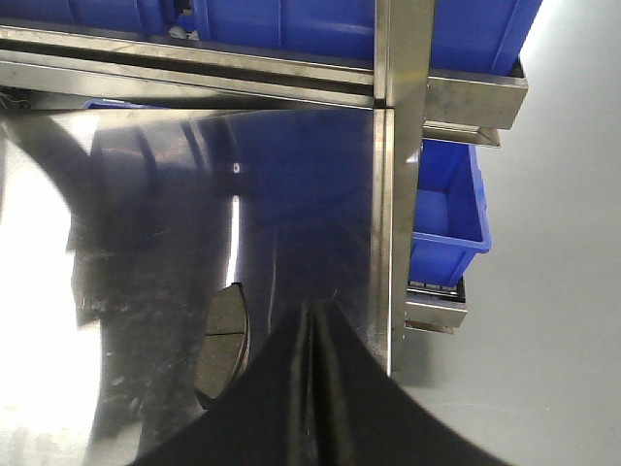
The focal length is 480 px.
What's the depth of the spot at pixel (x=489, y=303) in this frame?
133.0 cm.
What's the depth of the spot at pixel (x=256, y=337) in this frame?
39.9 cm.
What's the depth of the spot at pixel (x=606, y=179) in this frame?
161.3 cm.
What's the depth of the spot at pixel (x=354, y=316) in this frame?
40.7 cm.
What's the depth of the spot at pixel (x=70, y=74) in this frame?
65.6 cm.
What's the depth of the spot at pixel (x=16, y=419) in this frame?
36.9 cm.
